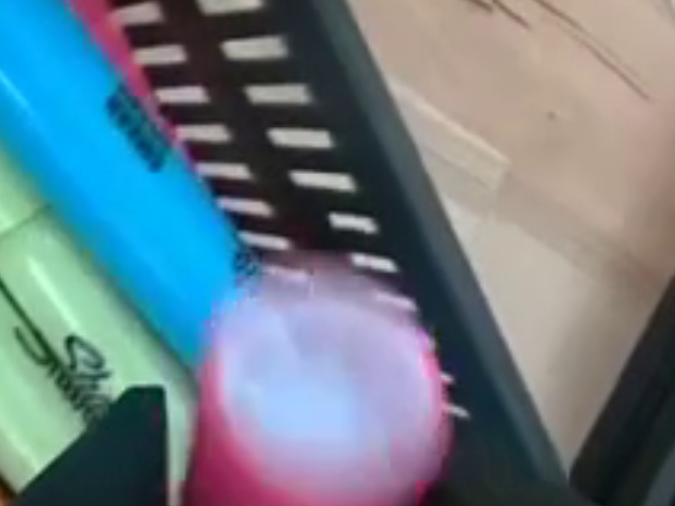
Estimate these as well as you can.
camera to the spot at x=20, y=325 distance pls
About 14.4 centimetres.

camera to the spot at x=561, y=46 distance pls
About 21.4 centimetres.

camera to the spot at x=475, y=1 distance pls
About 20.1 centimetres.

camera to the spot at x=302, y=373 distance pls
About 8.4 centimetres.

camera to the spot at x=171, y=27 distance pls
About 14.2 centimetres.

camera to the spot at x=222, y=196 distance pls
About 16.3 centimetres.

